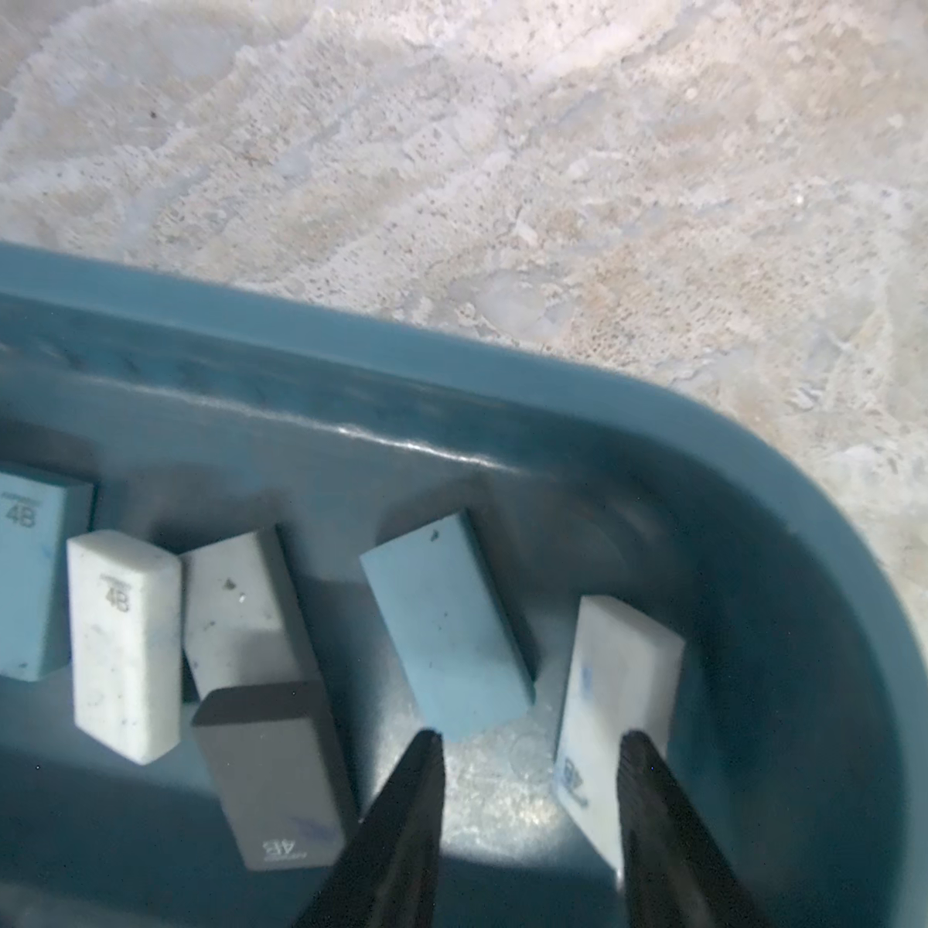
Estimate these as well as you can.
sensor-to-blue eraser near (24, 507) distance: 11.7 centimeters.
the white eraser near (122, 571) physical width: 2.4 centimeters.
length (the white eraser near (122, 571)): 4.6 centimeters.
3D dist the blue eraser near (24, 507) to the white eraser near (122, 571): 3.4 centimeters.
